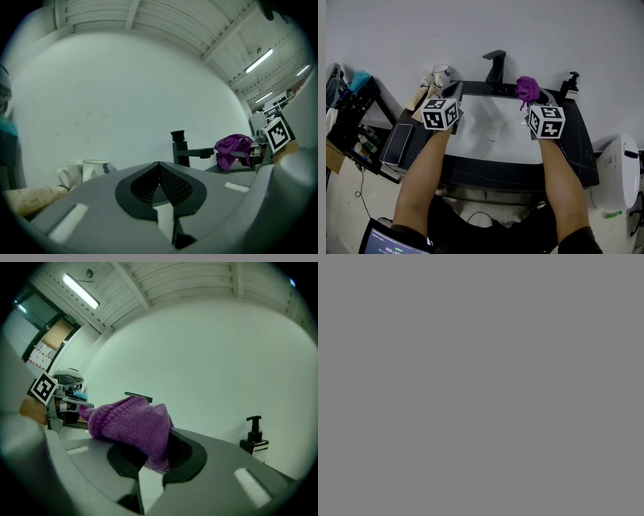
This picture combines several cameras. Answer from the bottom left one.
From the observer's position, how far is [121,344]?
0.771 metres

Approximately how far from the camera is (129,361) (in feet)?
1.701

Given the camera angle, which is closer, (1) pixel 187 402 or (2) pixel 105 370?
(1) pixel 187 402

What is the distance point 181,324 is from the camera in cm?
45.3

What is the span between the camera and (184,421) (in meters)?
0.233

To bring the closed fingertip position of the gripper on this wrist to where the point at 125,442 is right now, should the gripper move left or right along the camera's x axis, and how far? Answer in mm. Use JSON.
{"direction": "left", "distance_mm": 23}

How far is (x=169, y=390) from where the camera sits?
0.297m

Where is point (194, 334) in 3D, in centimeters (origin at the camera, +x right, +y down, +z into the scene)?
(20.4, -31.7, 36.0)

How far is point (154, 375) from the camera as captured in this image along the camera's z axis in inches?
14.22

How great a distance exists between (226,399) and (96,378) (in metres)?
1.089

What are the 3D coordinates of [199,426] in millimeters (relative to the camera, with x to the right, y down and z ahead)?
(127, 121, 208)

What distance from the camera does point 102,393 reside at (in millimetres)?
532

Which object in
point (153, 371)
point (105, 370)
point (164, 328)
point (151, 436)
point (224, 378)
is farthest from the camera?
point (105, 370)

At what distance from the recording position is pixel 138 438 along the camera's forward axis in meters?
0.060

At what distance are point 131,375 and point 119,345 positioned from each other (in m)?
0.675

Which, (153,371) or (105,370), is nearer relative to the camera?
(153,371)

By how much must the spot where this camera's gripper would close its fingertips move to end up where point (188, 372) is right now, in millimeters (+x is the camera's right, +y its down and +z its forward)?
(125, -120, 185)

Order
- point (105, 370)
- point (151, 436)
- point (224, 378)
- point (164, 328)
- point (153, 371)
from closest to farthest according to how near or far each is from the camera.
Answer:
point (151, 436)
point (224, 378)
point (153, 371)
point (164, 328)
point (105, 370)

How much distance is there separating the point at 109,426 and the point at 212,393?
284 mm

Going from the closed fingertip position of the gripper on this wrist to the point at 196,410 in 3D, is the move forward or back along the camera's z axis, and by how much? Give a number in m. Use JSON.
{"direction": "forward", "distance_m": 0.123}

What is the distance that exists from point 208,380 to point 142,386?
29.0 centimetres

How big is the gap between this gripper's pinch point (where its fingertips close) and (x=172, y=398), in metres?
0.183

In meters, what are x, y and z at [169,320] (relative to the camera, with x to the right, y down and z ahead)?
(0.096, -0.658, 0.563)

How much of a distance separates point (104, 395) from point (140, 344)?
498mm

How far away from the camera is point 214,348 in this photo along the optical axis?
0.280m

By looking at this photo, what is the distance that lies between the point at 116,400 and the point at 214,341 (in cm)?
62.3

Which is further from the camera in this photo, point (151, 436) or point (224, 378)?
point (224, 378)
